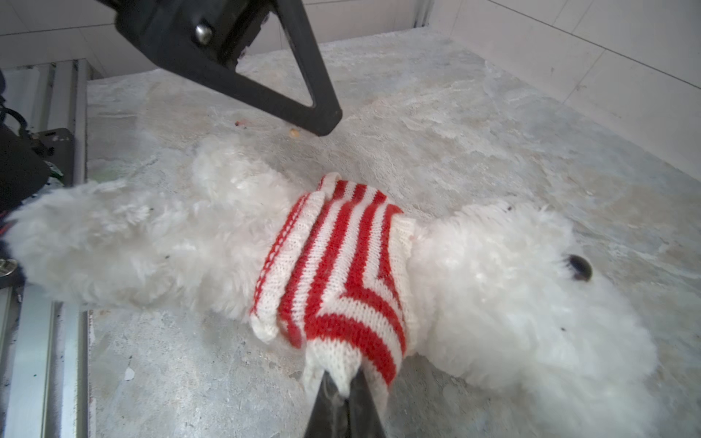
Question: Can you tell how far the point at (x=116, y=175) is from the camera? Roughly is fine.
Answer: about 28 centimetres

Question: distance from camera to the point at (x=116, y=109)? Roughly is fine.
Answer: about 35 centimetres

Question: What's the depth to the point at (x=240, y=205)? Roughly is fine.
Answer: about 14 centimetres

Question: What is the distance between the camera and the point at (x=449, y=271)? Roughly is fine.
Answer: about 14 centimetres

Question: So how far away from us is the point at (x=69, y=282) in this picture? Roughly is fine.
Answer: about 11 centimetres

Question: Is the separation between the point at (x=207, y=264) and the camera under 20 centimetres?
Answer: yes

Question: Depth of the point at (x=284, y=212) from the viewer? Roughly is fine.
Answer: about 14 centimetres

